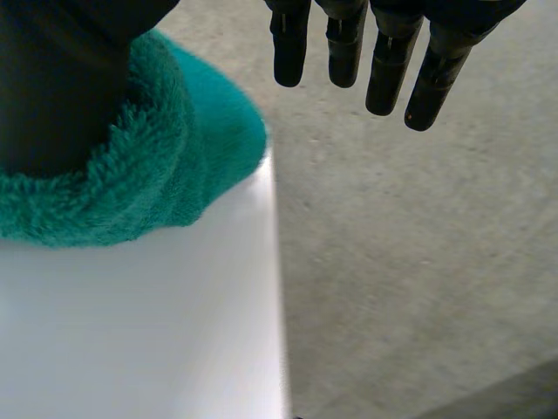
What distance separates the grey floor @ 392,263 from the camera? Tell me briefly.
The camera is 26.2 inches from the grey floor @ 392,263.
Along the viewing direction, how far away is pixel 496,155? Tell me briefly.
I'd estimate 22.1 inches.
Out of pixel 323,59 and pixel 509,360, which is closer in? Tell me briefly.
Closer: pixel 323,59
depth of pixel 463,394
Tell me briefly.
I'd estimate 36.2 inches.
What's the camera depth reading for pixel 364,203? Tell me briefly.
Looks like 23.6 inches.
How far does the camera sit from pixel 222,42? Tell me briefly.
Roughly 18.5 inches from the viewpoint.
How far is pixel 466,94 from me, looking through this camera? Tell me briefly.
Approximately 20.1 inches.
